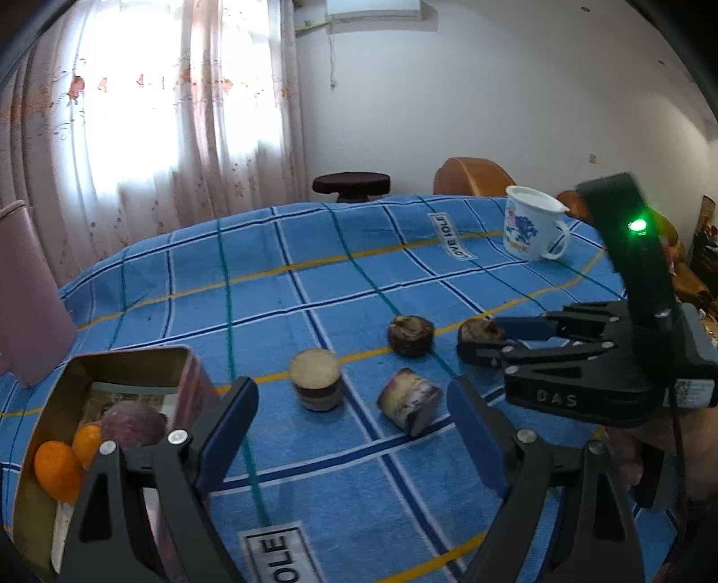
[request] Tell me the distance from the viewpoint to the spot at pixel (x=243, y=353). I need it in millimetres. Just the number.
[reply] 217
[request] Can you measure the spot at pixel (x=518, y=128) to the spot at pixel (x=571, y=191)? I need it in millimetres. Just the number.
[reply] 765
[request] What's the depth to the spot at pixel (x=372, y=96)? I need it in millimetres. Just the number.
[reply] 1857
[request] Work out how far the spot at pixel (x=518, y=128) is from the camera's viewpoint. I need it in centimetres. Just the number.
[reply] 173.6
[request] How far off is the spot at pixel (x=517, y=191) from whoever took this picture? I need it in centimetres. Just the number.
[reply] 34.5
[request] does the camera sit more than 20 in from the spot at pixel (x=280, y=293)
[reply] no
